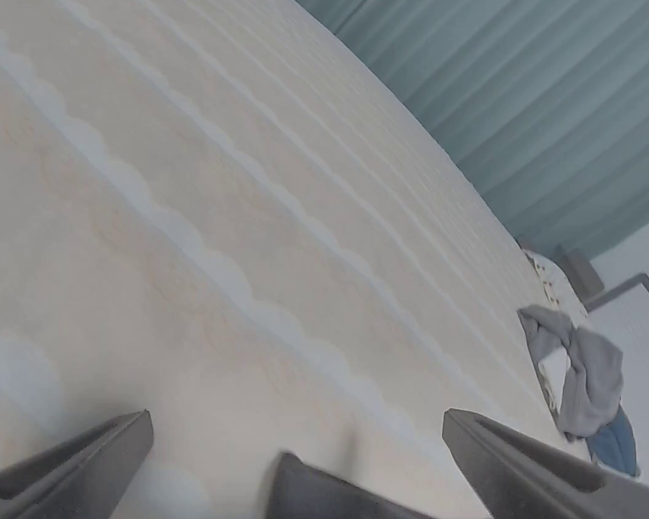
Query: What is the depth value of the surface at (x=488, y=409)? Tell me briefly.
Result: The surface at (x=488, y=409) is at a depth of 23.7 centimetres.
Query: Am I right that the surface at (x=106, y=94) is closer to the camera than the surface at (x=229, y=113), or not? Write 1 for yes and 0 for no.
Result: 1
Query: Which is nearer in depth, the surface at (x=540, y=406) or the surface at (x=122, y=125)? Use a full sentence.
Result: Weighing the surface at (x=540, y=406) against the surface at (x=122, y=125) for camera distance, the nearer is the surface at (x=122, y=125).
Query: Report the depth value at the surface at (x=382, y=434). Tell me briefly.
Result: The surface at (x=382, y=434) is at a depth of 13.9 centimetres.
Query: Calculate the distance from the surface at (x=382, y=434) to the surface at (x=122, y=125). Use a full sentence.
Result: Measured point to point, the surface at (x=382, y=434) and the surface at (x=122, y=125) are 19.0 centimetres apart.
